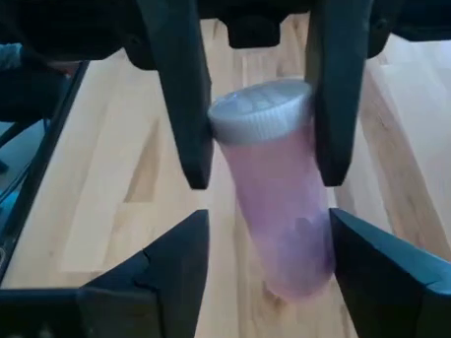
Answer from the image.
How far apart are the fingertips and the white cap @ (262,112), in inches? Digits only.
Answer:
1.8
